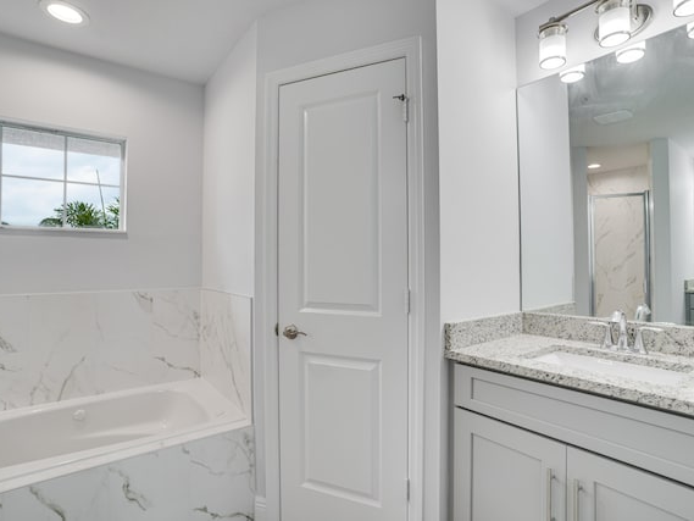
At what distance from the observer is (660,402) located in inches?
39.7

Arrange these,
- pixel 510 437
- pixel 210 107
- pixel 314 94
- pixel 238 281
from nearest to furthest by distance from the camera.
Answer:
pixel 510 437 → pixel 314 94 → pixel 238 281 → pixel 210 107

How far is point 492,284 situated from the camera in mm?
1734

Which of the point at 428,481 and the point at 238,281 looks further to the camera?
the point at 238,281

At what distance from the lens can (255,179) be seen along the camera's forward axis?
1.99m

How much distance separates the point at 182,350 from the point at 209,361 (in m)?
0.23

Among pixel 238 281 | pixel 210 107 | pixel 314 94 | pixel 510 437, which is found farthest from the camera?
pixel 210 107

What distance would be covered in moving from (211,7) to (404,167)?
1.30 m

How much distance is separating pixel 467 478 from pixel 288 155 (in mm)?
1542

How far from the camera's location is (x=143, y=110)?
2.66 metres

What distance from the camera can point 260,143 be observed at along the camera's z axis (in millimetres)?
1979

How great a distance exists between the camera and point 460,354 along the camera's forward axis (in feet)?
4.90

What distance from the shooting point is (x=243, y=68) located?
2.21m

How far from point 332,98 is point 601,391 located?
1484 mm

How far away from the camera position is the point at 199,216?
9.37 ft

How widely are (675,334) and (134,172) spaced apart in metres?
2.96

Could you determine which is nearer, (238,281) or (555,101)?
(555,101)

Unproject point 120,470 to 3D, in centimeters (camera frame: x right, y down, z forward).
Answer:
(-95, 89, 173)

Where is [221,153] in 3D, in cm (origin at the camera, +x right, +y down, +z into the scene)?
(-78, -67, 254)

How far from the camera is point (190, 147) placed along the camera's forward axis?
2.83m

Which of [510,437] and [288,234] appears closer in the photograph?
[510,437]

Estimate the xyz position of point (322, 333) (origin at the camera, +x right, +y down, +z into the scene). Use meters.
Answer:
(-0.11, 0.32, 1.77)

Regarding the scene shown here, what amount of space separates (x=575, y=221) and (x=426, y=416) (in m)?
1.10
